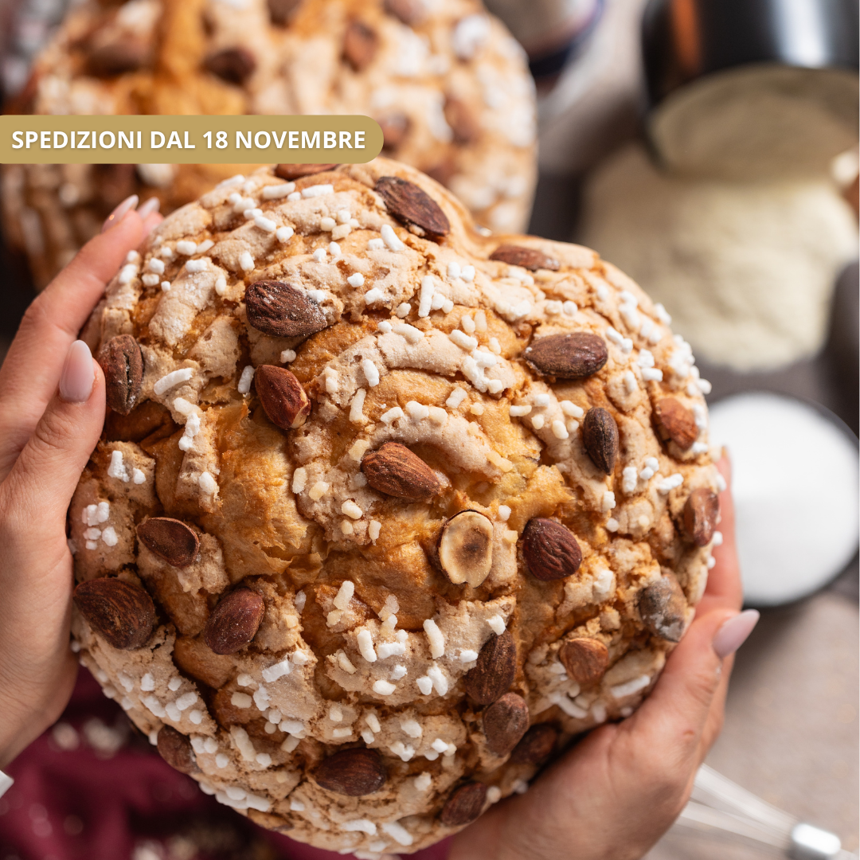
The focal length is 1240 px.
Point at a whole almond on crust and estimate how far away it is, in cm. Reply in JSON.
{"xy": [568, 355], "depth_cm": 36.3}
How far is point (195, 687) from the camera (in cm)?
36.8
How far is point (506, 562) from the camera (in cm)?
35.7
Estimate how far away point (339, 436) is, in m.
0.35
